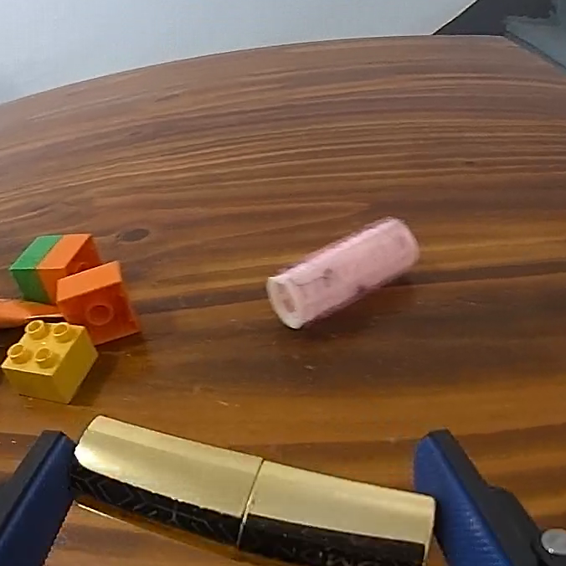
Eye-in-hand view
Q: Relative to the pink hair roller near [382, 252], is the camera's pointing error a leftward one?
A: yes
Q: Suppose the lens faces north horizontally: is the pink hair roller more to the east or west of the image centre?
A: east
